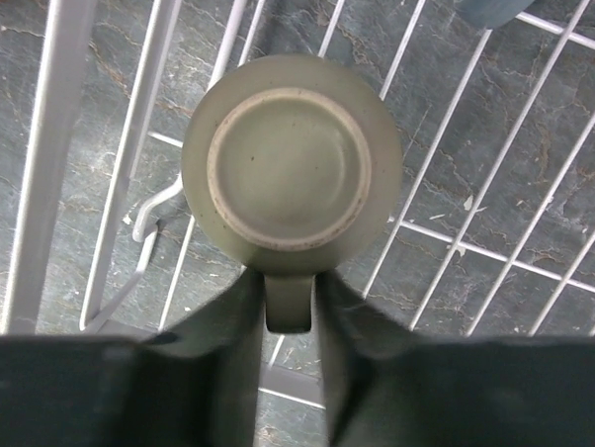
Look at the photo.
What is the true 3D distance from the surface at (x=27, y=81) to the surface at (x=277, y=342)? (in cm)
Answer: 18.8 centimetres
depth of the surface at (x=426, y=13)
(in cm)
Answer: 17.4 centimetres
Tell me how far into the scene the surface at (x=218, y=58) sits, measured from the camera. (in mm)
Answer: 180 millimetres
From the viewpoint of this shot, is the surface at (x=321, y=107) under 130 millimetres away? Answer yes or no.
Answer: yes
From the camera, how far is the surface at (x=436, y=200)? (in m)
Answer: 0.200 metres
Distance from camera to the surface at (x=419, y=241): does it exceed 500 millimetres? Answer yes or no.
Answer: no
